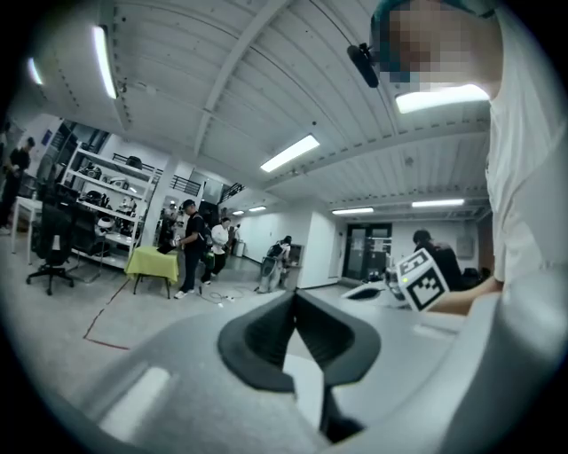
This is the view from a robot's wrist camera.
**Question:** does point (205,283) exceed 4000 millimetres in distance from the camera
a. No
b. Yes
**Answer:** a. No

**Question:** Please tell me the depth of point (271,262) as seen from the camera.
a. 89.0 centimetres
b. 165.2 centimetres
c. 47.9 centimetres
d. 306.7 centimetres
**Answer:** d. 306.7 centimetres

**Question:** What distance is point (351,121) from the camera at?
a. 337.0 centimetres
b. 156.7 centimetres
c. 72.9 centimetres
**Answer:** b. 156.7 centimetres

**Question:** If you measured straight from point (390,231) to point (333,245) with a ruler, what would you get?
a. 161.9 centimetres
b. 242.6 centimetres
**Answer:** b. 242.6 centimetres

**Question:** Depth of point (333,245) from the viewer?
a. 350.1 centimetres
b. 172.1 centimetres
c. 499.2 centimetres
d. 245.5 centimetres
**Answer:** c. 499.2 centimetres

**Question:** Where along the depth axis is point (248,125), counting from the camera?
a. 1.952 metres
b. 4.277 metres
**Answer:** a. 1.952 metres

